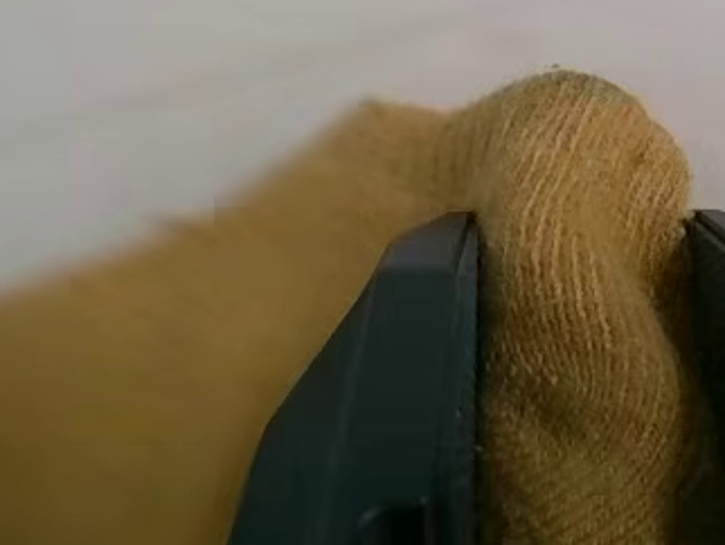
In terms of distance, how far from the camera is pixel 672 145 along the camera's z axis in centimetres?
10.1

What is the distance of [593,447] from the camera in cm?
7.7

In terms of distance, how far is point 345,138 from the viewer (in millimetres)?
134

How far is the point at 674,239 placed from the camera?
92 millimetres

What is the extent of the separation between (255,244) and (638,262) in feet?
0.21

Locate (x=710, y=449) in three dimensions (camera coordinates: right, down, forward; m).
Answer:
(0.031, 0.016, 0.077)

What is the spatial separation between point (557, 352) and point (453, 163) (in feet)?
0.14

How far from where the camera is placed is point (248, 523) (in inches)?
2.55

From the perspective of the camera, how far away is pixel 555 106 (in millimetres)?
99

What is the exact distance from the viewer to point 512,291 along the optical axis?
83mm

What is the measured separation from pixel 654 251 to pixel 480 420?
0.089ft

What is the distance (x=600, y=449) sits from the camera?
0.252 ft

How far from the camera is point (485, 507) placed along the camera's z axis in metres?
0.08

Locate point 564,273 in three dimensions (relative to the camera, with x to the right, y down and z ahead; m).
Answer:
(0.019, 0.000, 0.082)

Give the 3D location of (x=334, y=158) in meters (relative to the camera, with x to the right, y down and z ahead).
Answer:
(-0.004, -0.019, 0.147)

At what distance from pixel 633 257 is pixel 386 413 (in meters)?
0.04
